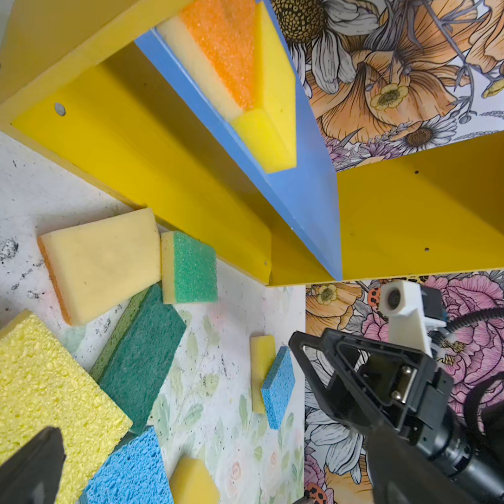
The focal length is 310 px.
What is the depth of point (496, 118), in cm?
64.3
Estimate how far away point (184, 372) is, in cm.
37.8
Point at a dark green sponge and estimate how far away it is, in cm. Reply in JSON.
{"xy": [137, 368], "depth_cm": 29.3}
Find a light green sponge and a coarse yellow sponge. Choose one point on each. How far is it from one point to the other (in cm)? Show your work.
Light green sponge: pixel (186, 256), depth ≈ 34.3 cm
Coarse yellow sponge: pixel (19, 387), depth ≈ 19.7 cm
Gap across the image ≈ 12.3 cm
Depth gap = 34.3 − 19.7 = 14.6 cm
Straight-line distance = √(gap across the image² + depth gap²) = √(12.3² + 14.6²) = 19.1 cm
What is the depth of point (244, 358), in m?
0.52
